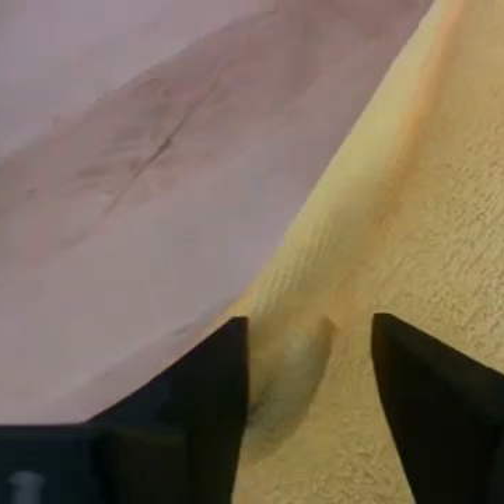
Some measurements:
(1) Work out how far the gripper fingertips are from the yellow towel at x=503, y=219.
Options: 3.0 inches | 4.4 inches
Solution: 3.0 inches
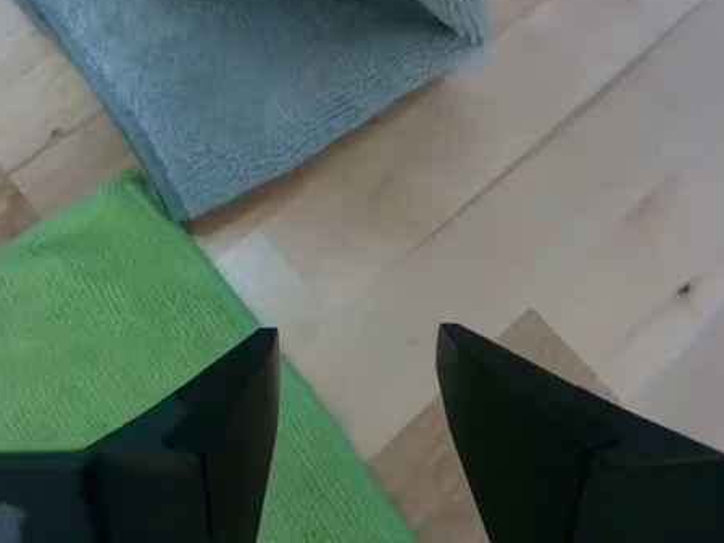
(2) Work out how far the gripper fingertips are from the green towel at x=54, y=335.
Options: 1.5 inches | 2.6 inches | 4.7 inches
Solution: 4.7 inches
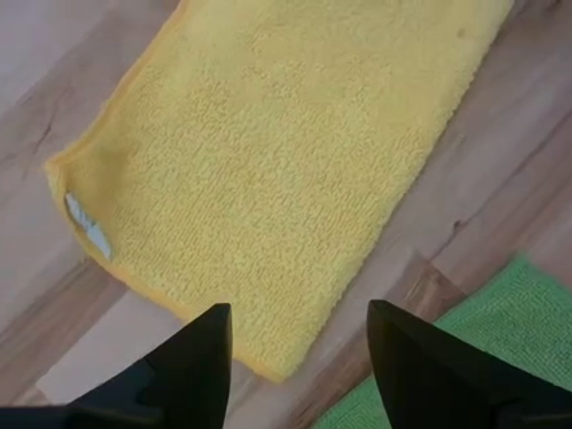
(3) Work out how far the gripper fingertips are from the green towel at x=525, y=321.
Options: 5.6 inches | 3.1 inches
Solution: 5.6 inches
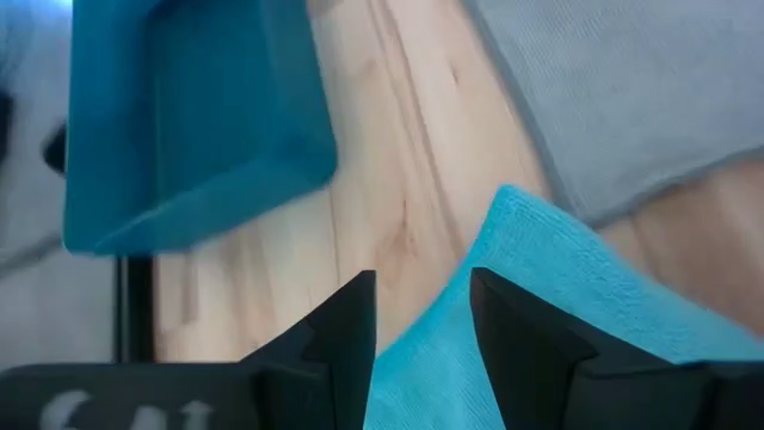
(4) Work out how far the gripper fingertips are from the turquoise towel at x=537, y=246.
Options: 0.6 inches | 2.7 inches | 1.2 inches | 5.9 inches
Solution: 2.7 inches
